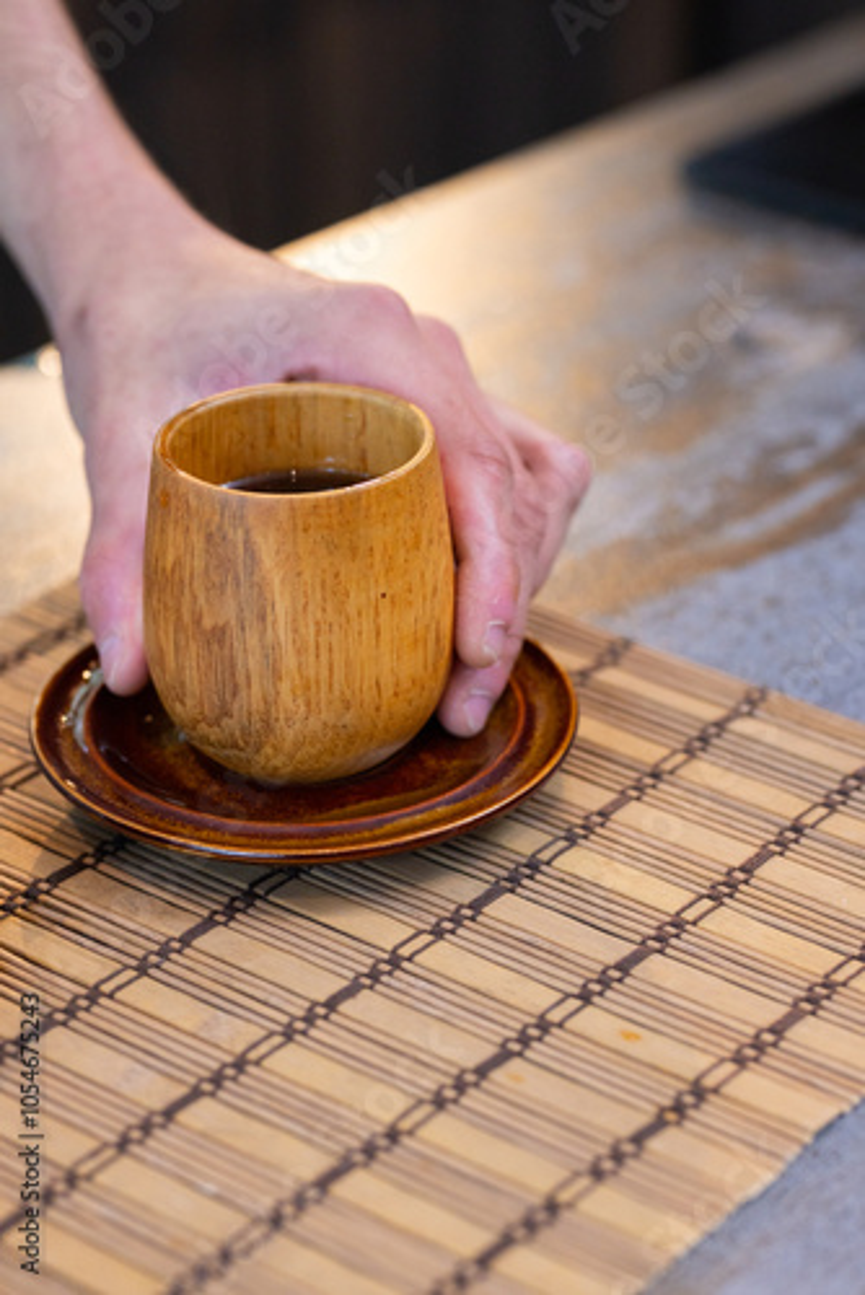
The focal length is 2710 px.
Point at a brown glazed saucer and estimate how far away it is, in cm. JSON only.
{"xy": [296, 819], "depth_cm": 68.5}
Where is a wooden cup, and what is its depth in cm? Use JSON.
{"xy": [296, 581], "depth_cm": 66.4}
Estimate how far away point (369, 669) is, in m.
0.678
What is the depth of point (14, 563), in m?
0.895
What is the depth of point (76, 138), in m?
0.867
